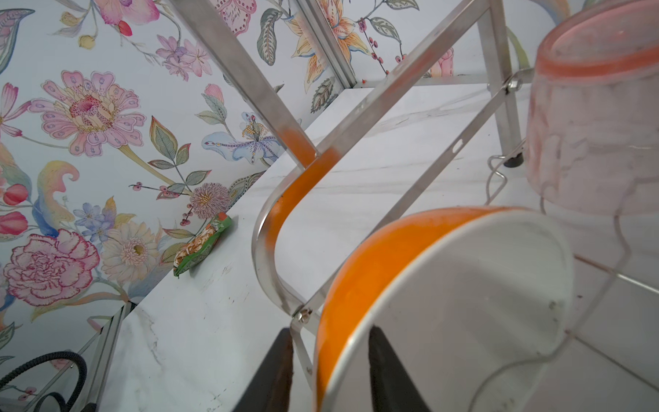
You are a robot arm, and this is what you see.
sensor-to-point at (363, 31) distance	50.2 cm
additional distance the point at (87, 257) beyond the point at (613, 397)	38.4 cm
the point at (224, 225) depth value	48.5 cm
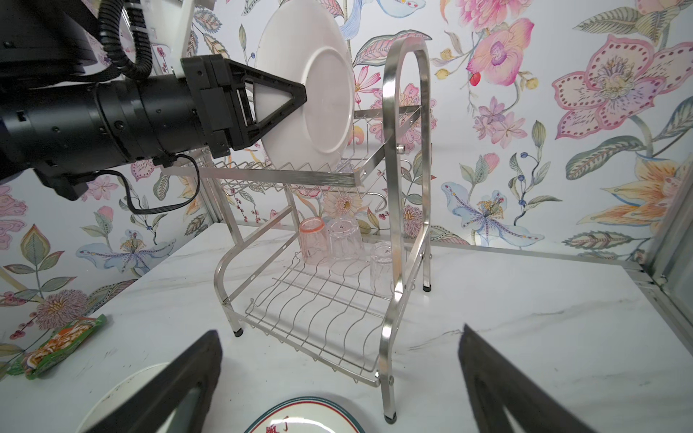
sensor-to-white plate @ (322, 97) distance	27.8 cm
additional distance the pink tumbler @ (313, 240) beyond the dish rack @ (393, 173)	27.8 cm
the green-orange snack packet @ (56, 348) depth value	48.4 cm
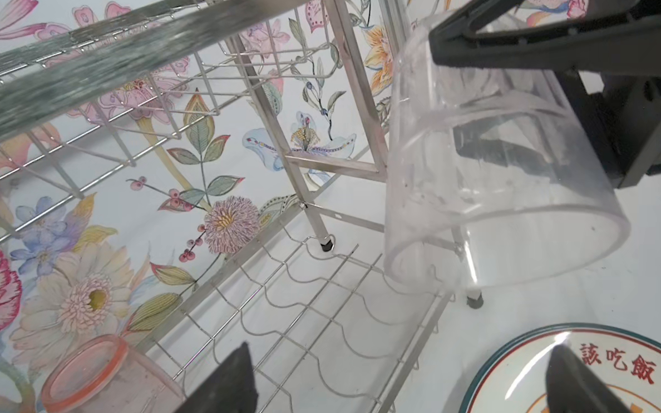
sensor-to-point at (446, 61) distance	12.6 cm
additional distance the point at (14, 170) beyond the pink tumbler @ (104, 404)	13.4 cm
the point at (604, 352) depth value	28.1 cm
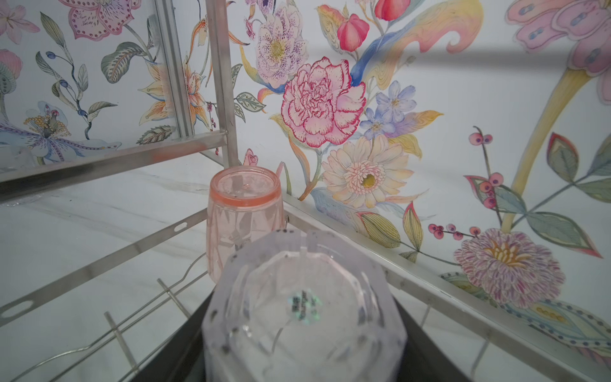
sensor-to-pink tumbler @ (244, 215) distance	15.5 cm
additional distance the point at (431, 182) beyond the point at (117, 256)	11.2 cm
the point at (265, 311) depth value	7.2 cm
